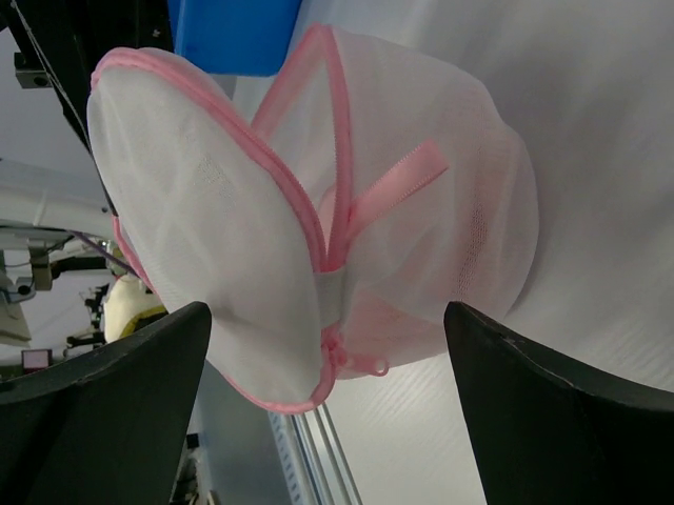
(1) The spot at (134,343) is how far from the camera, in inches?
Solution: 4.0
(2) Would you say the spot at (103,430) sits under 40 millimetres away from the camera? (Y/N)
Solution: N
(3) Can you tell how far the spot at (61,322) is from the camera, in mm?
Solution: 3322
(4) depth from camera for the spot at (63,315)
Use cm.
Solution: 333.9
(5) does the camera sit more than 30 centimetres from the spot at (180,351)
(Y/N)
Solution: N
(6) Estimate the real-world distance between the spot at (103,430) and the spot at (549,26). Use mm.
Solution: 238
